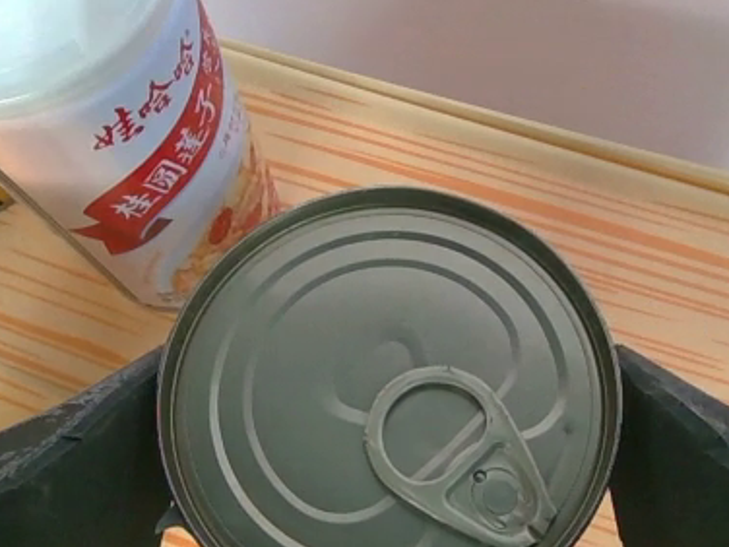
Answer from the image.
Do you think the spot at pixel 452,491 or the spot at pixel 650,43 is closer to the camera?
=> The spot at pixel 452,491.
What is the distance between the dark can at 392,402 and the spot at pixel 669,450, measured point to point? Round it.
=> About 4cm.
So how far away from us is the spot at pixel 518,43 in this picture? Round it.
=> About 46cm.
